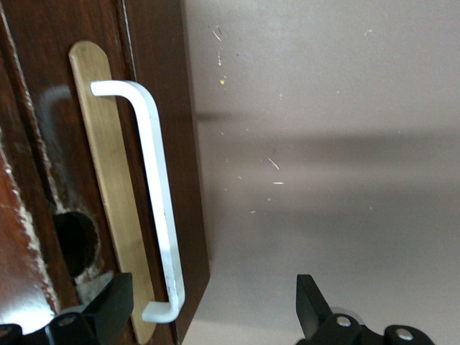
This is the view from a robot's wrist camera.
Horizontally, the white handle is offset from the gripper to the left.
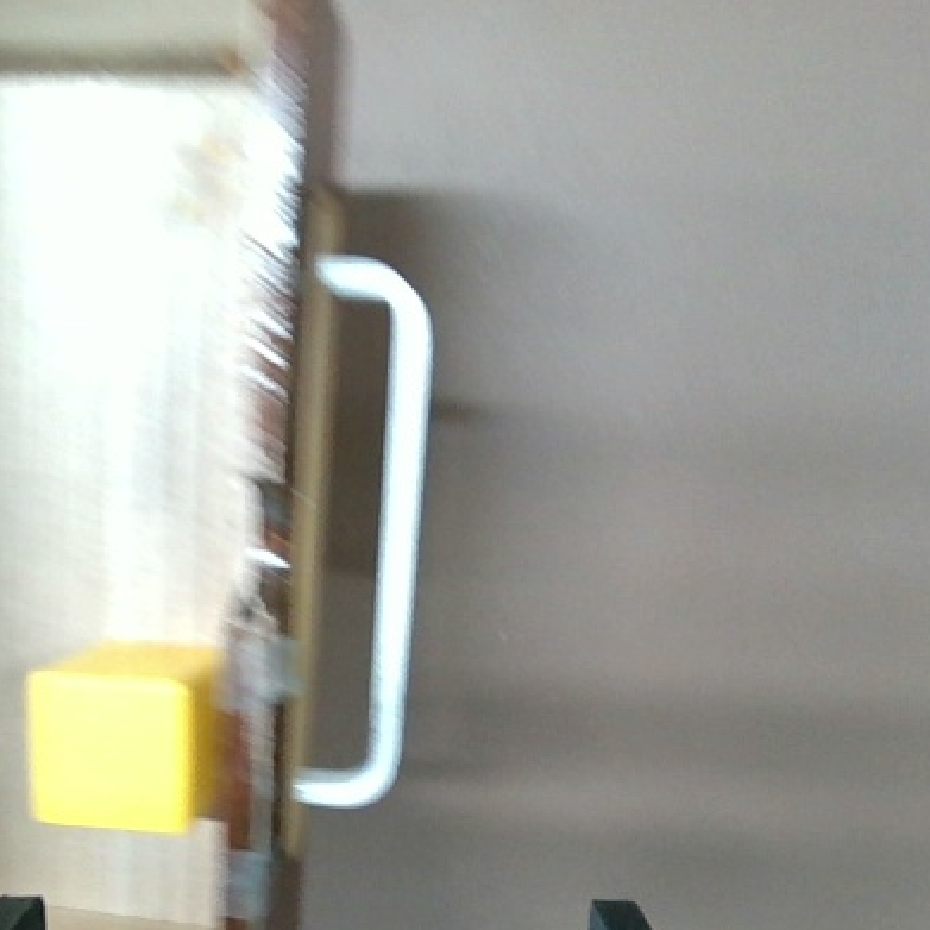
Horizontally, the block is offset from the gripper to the left.
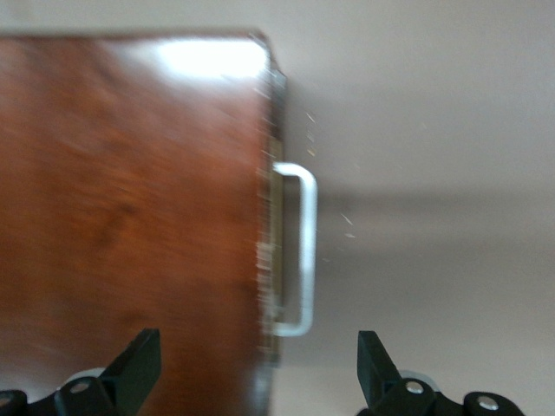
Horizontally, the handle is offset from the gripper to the right.
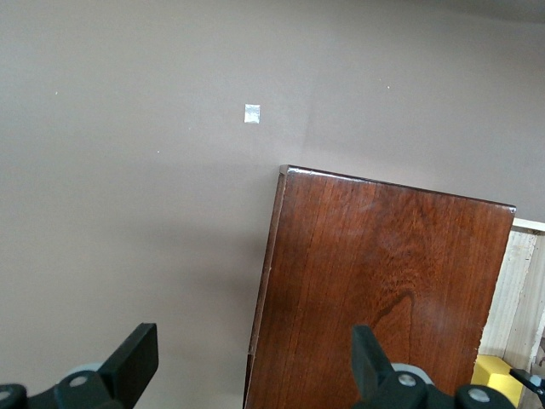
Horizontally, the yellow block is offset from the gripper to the right.
